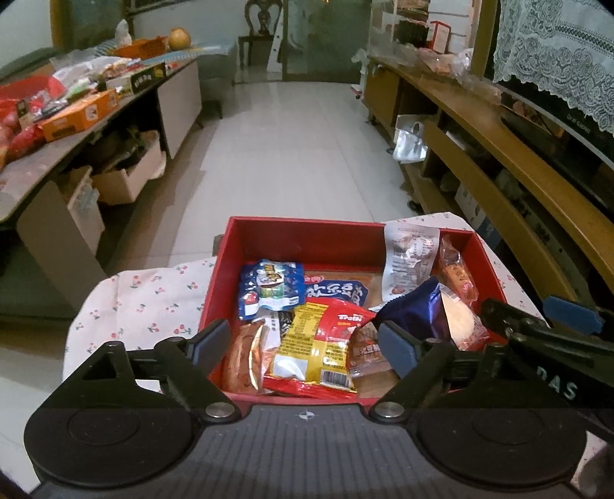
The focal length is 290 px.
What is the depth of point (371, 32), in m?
1.38
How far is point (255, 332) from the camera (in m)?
0.25
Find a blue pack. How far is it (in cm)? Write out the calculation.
Location: (269, 285)
Edge pixels: (239, 290), (304, 287)
Apparent size = √((304 − 239)² + (290 − 287)²) = 65 px
Actual size ≈ 6.9 cm
Distance from the camera = focal length × actual size / apparent size = 290 × 6.9 / 65 = 30.8 cm
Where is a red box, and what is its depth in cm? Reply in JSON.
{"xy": [322, 245], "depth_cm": 31.8}
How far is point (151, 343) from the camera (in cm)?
26.2
